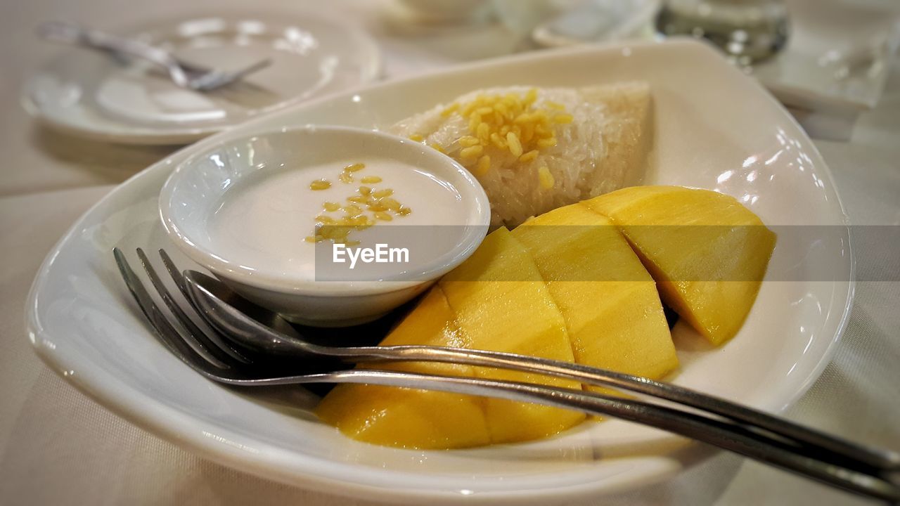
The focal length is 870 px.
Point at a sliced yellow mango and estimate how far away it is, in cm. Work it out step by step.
Position in the image: (511, 326)
Edges: (486, 237), (540, 436)
Size in the image = √((540 - 486)² + (436 - 237)²) = 206 px
True size ≈ 5.3 cm
Depth = focal length × true size / size in the image = 870 × 5.3 / 206 = 22.4 cm
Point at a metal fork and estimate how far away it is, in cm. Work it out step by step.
Position in the image: (148, 55)
Edges: (39, 26), (267, 66)
Size in the image = √((267 - 39)² + (66 - 26)²) = 231 px
True size ≈ 11.5 cm
Depth = focal length × true size / size in the image = 870 × 11.5 / 231 = 43.3 cm
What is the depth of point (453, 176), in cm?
26.4
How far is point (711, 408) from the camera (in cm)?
18.7
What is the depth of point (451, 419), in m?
0.206
